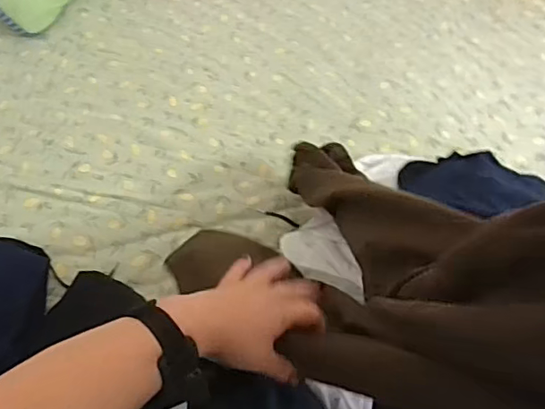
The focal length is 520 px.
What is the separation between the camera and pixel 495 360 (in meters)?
0.346

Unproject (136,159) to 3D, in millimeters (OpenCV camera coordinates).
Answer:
(-264, -87, 972)

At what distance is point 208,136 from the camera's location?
3.353ft

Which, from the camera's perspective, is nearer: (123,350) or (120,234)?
(123,350)

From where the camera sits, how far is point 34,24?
3.583ft

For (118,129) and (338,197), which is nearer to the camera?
(338,197)

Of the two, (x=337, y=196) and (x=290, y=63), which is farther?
(x=290, y=63)

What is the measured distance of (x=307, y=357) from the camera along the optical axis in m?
0.461

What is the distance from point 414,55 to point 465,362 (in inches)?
39.34

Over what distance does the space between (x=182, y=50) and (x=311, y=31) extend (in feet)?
1.053

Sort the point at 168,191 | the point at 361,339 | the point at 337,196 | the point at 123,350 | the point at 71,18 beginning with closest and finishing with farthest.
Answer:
1. the point at 123,350
2. the point at 361,339
3. the point at 337,196
4. the point at 168,191
5. the point at 71,18

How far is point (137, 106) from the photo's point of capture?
103.6cm

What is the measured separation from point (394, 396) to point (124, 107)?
80.3 cm

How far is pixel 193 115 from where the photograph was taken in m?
1.048

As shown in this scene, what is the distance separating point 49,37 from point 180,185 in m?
0.500

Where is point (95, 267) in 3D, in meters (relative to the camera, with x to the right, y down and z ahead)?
(-0.299, 0.105, 0.842)

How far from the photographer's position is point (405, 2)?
52.92 inches

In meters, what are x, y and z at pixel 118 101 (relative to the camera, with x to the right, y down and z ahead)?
(-0.322, -0.215, 1.037)

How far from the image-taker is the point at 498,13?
1352mm

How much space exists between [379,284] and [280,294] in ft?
0.501

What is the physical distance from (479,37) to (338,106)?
42.9cm

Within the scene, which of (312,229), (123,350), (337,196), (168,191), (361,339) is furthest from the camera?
(168,191)

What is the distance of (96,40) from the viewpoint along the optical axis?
3.647 feet
